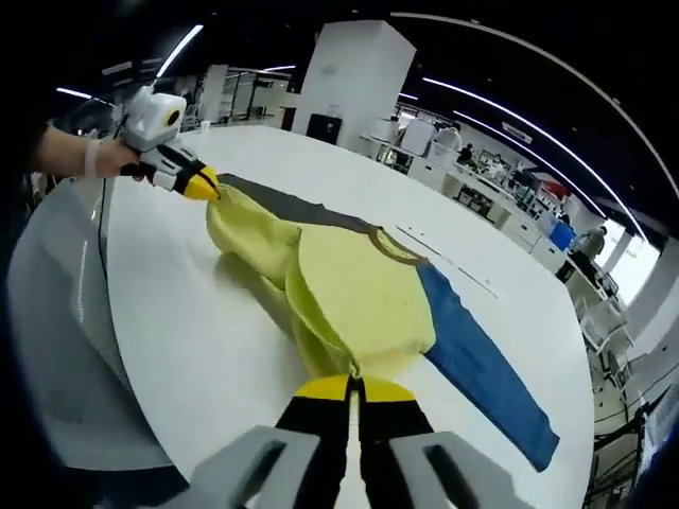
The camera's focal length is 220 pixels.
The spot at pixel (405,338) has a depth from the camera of 25.8 centimetres.
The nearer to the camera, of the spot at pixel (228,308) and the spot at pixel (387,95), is the spot at pixel (228,308).
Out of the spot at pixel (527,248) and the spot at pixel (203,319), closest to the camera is the spot at pixel (203,319).
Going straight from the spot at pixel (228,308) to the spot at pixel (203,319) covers 3.5 centimetres.
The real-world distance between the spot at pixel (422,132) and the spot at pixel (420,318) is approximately 236.6 centimetres.
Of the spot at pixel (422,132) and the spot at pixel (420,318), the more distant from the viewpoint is the spot at pixel (422,132).
